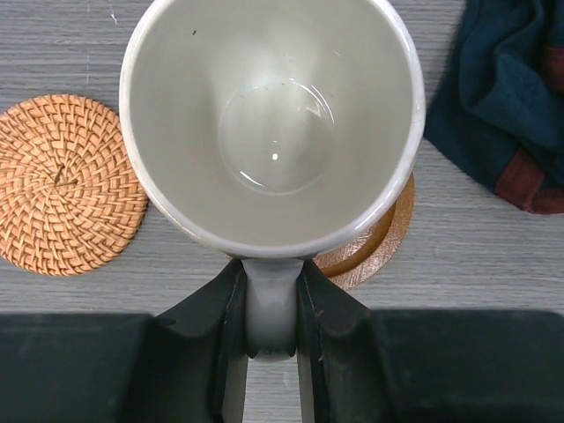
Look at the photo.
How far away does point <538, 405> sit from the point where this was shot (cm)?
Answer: Approx. 2.9 cm
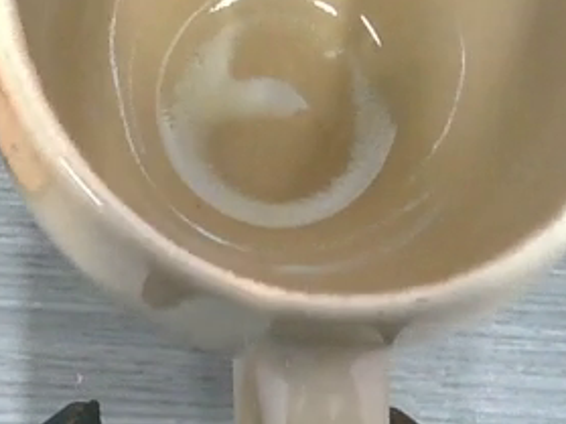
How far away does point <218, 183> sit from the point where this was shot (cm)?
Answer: Approx. 17.5 cm
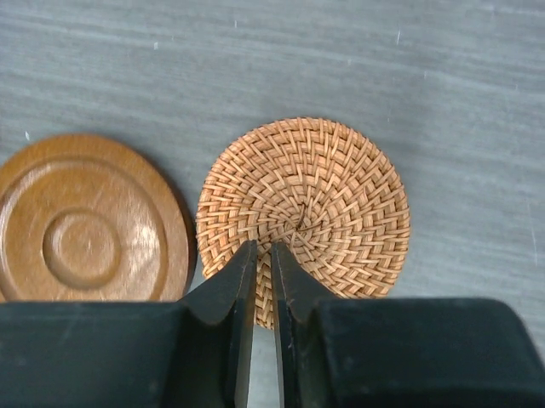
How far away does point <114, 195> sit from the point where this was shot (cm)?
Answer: Approx. 15.5 cm
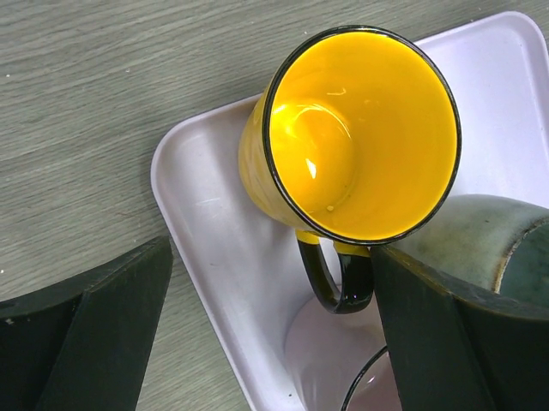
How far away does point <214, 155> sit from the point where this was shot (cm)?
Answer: Approx. 20.2 cm
